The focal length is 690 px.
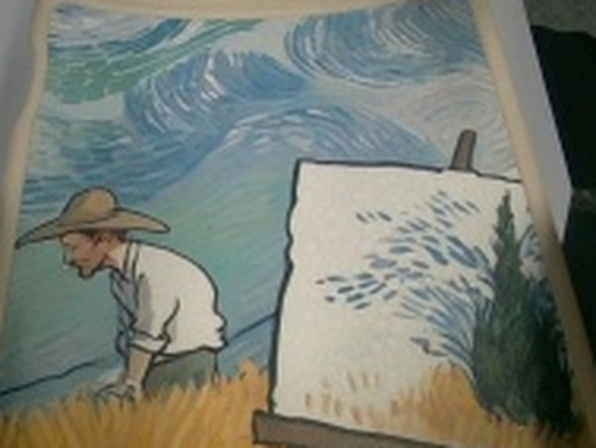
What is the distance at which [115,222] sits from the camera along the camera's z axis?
84mm

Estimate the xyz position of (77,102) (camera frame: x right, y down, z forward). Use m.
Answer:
(-0.031, -0.017, 0.093)

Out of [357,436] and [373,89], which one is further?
[373,89]

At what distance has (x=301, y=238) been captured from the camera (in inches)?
3.40

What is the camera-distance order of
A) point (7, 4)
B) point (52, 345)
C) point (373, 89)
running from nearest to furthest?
point (52, 345) < point (373, 89) < point (7, 4)

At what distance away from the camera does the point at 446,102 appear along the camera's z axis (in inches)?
3.90

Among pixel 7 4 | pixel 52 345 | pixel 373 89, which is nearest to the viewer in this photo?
pixel 52 345

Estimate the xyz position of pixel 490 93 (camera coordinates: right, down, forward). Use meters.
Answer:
(0.027, -0.019, 0.101)

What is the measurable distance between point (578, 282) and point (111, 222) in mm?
57

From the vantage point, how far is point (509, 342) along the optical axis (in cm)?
8.4

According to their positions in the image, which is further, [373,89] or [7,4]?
[7,4]

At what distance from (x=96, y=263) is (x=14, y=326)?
0.012 metres

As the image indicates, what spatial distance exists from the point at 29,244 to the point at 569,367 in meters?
0.065

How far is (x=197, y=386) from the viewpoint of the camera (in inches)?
2.99

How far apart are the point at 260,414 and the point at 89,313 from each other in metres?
0.023

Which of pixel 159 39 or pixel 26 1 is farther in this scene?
pixel 26 1

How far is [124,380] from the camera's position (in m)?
0.075

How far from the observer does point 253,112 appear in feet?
0.309

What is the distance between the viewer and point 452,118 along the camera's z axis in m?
0.098

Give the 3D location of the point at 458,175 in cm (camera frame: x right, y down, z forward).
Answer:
(2.1, -0.7, 9.4)

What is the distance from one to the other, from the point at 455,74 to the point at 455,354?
0.042 meters

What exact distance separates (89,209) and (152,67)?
25 millimetres

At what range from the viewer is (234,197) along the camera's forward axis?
8.8cm
